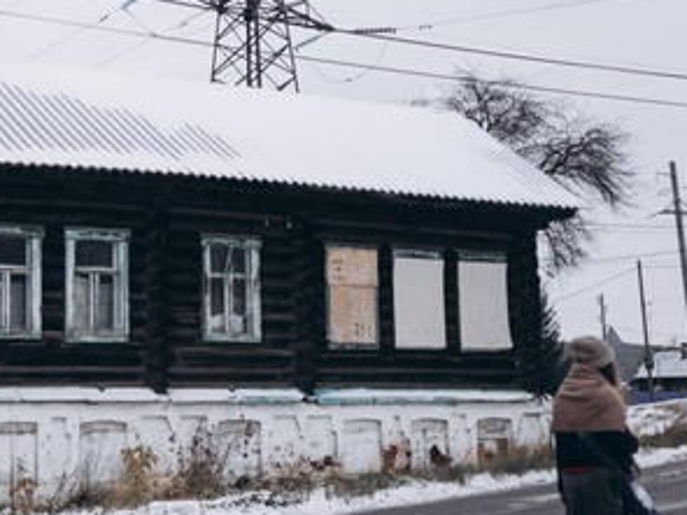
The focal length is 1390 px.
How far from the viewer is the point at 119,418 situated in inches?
803

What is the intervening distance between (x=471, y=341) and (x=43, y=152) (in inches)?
368

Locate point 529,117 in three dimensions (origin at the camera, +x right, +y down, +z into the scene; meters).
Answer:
(6.50, -4.91, 49.21)

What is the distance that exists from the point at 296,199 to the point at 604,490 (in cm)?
1525

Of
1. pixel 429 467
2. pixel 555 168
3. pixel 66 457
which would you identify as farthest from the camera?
pixel 555 168

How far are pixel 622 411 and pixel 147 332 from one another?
13.5 meters

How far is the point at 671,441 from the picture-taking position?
27.8 m

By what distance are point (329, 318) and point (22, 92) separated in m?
6.38

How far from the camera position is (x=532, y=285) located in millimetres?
26799

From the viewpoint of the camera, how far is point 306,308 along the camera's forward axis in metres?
23.3

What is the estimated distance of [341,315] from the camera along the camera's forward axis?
23.8m

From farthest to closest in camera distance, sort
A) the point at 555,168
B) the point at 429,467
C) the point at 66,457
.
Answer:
the point at 555,168 > the point at 429,467 > the point at 66,457

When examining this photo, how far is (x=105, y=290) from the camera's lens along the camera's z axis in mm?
21040

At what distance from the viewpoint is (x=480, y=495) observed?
19.1 meters

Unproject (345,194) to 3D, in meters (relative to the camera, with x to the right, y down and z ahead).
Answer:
(0.04, -1.05, 23.32)

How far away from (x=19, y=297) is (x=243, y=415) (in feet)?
13.5

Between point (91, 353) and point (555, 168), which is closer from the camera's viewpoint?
point (91, 353)

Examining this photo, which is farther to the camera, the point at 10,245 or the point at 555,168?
the point at 555,168

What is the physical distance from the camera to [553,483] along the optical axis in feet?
66.9

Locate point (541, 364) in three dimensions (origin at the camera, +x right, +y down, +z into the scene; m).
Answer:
(3.70, 2.00, 26.80)

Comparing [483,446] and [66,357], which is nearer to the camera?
[66,357]

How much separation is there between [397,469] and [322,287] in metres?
3.26

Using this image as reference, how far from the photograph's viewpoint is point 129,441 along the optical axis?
20523mm
